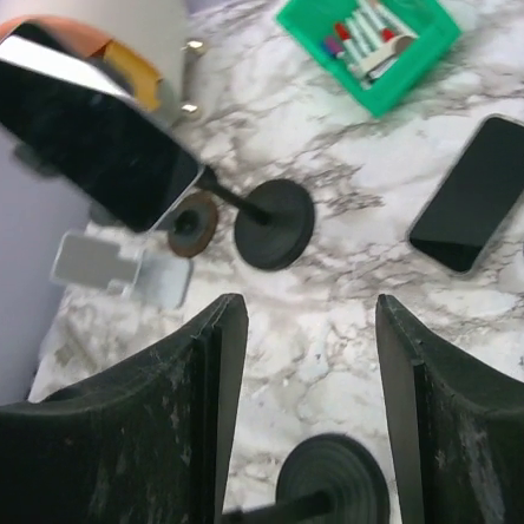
Can you confirm the separate stand at 274,223 lies to the right of the end effector? Answer yes or no. -> no
How far should you strafe to line up with the phone at 495,169 in centimeters? Digits only. Positive means right. -> +15.9
If the gripper moves 62 cm in the direction it points, is it still short of the separate stand at 274,223, or not? Answer yes or no. -> no
How much farther forward along the gripper's pointing direction is the phone at 495,169 than the fingertips in centimeters? Digits only. -> 23.9
